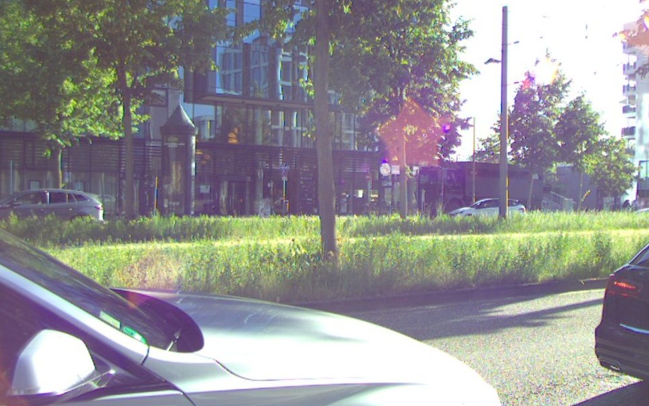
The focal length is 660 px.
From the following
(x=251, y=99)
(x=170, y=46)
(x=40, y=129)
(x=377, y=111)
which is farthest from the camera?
(x=251, y=99)

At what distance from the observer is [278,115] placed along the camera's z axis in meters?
55.2

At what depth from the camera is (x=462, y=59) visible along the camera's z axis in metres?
22.9

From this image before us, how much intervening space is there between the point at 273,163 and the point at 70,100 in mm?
24063

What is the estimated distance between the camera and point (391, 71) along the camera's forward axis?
22090 millimetres

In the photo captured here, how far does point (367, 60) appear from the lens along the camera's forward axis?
22.2 metres

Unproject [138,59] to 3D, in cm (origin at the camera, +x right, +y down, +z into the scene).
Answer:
(-544, -406, 1906)

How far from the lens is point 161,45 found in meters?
18.8

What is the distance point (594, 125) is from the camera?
2848 cm

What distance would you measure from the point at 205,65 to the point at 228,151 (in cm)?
3249

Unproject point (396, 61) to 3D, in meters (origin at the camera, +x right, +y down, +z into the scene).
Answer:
(2.36, -4.54, 21.70)

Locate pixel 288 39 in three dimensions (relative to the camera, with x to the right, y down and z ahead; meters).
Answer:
(-0.48, -2.10, 8.73)

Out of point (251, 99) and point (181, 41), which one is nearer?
point (181, 41)

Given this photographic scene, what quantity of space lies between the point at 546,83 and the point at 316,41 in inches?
1477

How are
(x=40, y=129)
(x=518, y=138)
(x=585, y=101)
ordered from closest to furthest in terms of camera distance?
(x=40, y=129) < (x=585, y=101) < (x=518, y=138)

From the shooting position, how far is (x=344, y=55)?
70.1ft

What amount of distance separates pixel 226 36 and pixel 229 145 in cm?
3866

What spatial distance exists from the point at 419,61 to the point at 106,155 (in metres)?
27.0

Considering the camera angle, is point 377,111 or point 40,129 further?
point 40,129

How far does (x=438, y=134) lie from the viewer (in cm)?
3700

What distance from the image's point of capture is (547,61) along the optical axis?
4316 cm

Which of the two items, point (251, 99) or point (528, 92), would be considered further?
point (251, 99)

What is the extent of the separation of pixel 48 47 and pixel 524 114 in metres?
32.9
